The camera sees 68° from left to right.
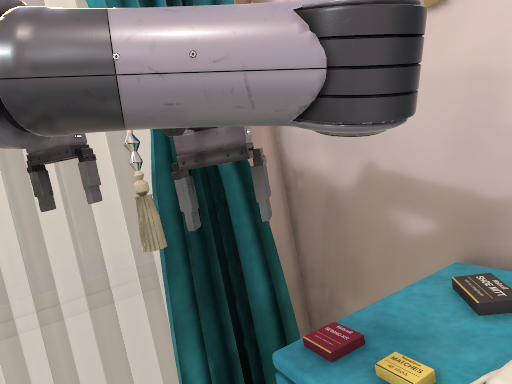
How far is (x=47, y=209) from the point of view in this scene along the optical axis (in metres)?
0.69

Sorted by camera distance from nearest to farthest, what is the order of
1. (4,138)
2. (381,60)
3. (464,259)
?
(381,60), (4,138), (464,259)

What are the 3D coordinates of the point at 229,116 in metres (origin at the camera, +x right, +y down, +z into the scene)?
(-0.017, -0.048, 0.240)

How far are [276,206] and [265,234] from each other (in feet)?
0.83

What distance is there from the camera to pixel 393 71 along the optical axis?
0.22 metres

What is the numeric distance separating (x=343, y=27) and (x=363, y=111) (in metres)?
0.05

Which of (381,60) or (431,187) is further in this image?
(431,187)

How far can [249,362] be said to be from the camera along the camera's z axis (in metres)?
1.01

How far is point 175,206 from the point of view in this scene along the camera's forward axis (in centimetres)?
99.5

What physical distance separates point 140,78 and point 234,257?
82.9 centimetres

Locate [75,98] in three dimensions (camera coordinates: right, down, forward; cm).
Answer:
(-10.8, -5.6, 22.6)

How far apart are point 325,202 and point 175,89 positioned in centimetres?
90.8

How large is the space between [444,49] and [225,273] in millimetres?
710

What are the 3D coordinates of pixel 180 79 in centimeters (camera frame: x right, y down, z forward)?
(-4.4, -6.6, 22.1)

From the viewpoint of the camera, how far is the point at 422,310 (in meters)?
0.56

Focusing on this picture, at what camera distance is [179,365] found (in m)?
0.98

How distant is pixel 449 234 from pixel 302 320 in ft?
2.24

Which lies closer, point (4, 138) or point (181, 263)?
point (4, 138)

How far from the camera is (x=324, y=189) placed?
1.08 meters

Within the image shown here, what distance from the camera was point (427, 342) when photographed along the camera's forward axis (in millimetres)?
482

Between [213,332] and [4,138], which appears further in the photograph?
[213,332]

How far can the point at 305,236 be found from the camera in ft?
4.00

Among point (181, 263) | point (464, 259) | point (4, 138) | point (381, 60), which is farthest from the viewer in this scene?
point (181, 263)
